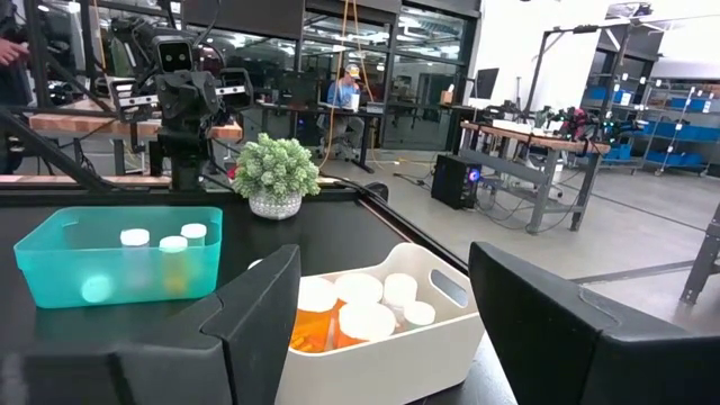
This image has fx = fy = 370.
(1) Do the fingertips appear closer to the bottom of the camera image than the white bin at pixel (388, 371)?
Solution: no
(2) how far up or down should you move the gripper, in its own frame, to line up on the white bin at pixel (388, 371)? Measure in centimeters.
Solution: down by 15.4
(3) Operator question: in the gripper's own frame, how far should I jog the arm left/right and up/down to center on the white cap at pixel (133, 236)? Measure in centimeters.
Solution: left by 25.4, down by 11.8
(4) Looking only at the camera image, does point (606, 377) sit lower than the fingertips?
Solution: yes
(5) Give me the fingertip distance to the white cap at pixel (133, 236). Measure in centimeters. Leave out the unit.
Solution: 37.9
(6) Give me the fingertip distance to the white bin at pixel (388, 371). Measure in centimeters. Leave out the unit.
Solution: 18.9
